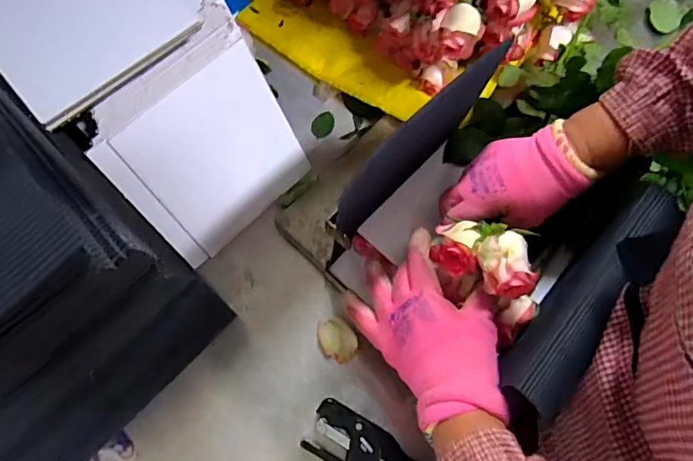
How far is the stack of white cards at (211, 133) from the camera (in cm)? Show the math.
Endpoints: (97, 168), (243, 33)
Real size ≈ 20.5 cm
Size in the image = √((243 − 97)² + (168 − 33)²) = 199 px
Focal length ≈ 500 px
Depth = focal length × real size / size in the image = 500 × 20.5 / 199 = 51.5 cm
